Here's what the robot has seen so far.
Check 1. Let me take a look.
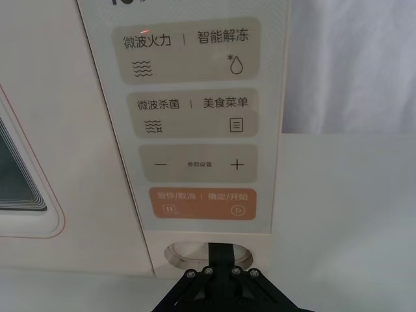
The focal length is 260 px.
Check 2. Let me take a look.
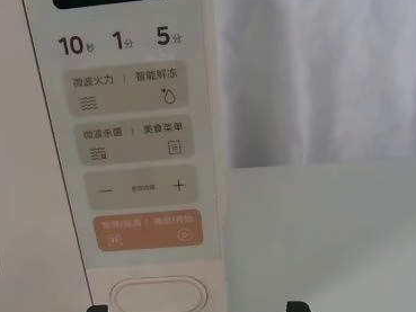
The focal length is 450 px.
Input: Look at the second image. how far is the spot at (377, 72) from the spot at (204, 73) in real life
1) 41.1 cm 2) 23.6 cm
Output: 1)
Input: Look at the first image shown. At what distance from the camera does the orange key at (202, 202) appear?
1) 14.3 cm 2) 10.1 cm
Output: 1)
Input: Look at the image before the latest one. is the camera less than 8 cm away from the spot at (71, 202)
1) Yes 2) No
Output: 2)
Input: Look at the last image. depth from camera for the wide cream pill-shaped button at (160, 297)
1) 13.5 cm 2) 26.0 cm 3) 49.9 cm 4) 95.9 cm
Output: 2)
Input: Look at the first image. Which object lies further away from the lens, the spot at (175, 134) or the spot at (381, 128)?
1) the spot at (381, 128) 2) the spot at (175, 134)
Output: 1)
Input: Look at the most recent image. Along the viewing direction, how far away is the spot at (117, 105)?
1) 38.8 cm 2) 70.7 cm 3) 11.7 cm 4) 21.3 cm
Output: 4)
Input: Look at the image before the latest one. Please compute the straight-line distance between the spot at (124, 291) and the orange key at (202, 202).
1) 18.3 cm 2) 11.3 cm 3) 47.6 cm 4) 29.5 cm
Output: 2)
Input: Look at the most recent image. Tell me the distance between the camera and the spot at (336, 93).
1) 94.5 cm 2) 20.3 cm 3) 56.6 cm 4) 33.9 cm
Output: 3)
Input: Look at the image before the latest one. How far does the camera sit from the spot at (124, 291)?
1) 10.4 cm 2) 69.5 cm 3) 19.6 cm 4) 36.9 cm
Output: 3)
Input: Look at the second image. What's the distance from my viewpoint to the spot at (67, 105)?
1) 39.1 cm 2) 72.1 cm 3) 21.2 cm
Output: 3)
